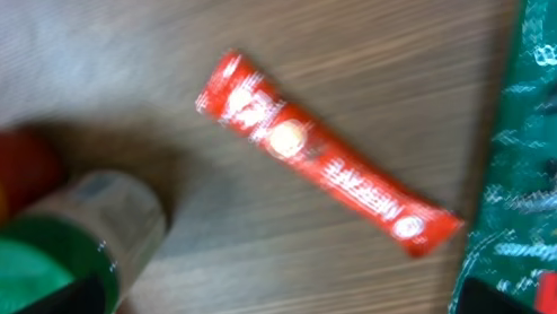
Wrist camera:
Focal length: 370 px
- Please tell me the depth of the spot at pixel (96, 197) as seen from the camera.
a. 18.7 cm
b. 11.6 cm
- a
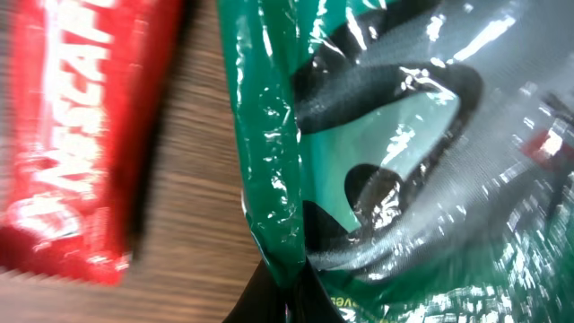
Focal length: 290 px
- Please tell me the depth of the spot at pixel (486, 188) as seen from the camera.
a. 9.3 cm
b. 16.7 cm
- a
